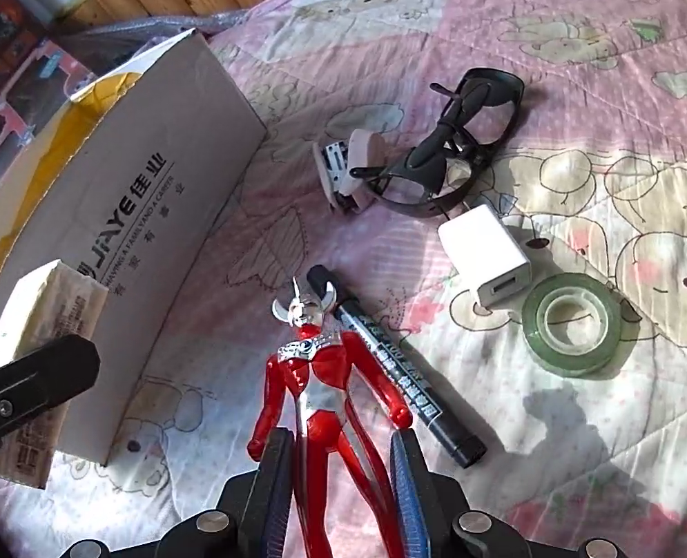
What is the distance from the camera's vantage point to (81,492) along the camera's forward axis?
233mm

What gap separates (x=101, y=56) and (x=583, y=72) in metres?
0.856

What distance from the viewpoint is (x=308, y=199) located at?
0.293 m

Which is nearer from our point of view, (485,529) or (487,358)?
(485,529)

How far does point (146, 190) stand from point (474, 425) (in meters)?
0.242

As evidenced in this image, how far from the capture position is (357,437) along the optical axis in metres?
0.112

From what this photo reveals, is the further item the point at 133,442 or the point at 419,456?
the point at 133,442

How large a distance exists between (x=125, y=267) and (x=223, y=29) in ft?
1.957

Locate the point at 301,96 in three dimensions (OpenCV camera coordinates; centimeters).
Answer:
(-3.9, -17.5, 38.0)

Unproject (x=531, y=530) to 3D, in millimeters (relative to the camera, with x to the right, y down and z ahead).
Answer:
(76, 97, 135)

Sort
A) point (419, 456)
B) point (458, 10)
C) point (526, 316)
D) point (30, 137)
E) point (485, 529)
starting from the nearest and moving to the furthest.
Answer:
point (485, 529)
point (419, 456)
point (526, 316)
point (458, 10)
point (30, 137)

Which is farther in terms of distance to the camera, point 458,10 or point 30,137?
point 30,137

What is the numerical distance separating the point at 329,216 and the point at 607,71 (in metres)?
0.248

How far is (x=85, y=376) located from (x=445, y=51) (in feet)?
1.205

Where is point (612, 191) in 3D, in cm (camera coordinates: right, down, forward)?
(15.1, -5.4, 20.3)

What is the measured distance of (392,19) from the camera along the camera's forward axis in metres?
0.414

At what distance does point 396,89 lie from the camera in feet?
1.072

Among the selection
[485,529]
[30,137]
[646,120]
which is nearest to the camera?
[485,529]

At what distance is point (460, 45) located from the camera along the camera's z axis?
13.26 inches

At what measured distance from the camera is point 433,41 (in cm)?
35.6

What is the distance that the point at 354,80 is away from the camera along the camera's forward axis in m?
0.360

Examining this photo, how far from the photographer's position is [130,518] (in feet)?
0.678

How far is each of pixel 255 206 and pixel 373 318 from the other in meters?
0.145
